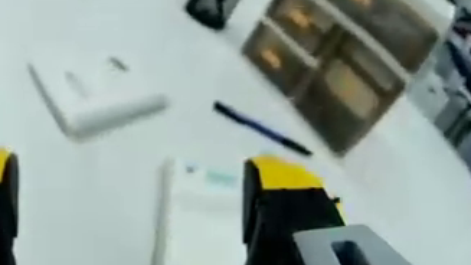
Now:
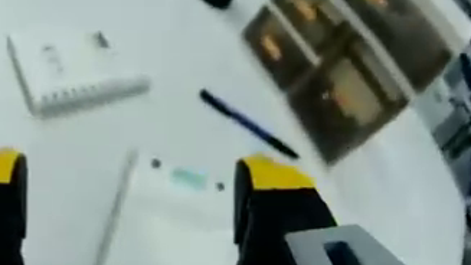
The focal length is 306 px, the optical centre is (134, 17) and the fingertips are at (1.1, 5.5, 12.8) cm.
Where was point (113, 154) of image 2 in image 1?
[147, 166]
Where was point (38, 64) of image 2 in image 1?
[63, 89]
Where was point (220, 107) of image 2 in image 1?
[234, 116]
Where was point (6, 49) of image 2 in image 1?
[30, 77]
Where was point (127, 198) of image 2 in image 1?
[171, 204]
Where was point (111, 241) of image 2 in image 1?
[165, 247]
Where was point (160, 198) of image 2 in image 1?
[200, 201]
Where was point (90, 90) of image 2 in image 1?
[116, 109]
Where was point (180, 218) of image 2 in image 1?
[221, 216]
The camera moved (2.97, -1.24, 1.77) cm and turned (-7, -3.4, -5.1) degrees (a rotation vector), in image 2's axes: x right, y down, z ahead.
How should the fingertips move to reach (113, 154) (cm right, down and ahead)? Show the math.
Match in image 1: (147, 166)
Lens distortion: large, but it has little effect on this depth
With the camera's turn undone = (147, 166) rotated by (7, 3.4, 5.1) degrees = (153, 124)
Parallax in x = 153 - 113 = 40 px
Pixels from centre = 153 - 134 = 19 px
Depth = (focal length * move right - pixels from centre * move ahead) / parallax = (306 * 2.97 - 19 * 1.77) / 40 = (908.82 - 33.63) / 40 = 875.19 / 40 = 21.9 cm
Right of the camera ~ -1.7 cm
Down from the camera ~ 10.6 cm
Offset = (right, down, depth) - fingertips = (-1.7, 10.6, 21.9) - (1.1, 5.5, 12.8) = (-2.8, 5.1, 9.1) cm
Would closing now pinch that exact spot? no
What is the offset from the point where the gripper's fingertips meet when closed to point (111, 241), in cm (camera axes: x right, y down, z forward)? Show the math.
Match in image 1: (165, 247)
Lens distortion: too large to triangulate
Estimated depth ~ 14.8 cm
Right of the camera ~ -1.4 cm
Down from the camera ~ 13.5 cm
Offset = (right, down, depth) - fingertips = (-1.4, 13.5, 14.8) - (1.1, 5.5, 12.8) = (-2.5, 8.0, 2.0) cm
Would closing now pinch that exact spot? no
